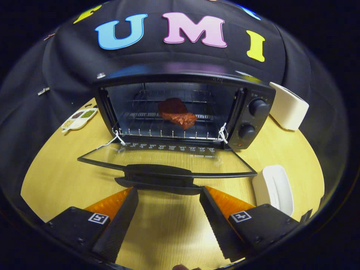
> What is the distance between the camera and the point at x=166, y=144 in cm?
28.2
> What distance is the point at x=205, y=163 from the camera at in cm?
26.2
> As seen in the photo, which lies farther from the camera: the point at x=101, y=136 or the point at x=102, y=175?
point at x=101, y=136
> Of the point at x=133, y=64 and the point at x=73, y=118, which lies nearer to the camera?
point at x=73, y=118
> Distance of the point at x=166, y=209 from the lens in cm?
18.3
> Give the 3D distance separating the point at x=101, y=136 and the point at x=102, y=175. In cm, please.
15.8
> How far apart, point to point, are the point at x=166, y=144 and the point at x=73, y=118 in cm?
46.8
> what's the real distance the point at x=205, y=163 to the point at x=166, y=209
In cm, please.
13.8
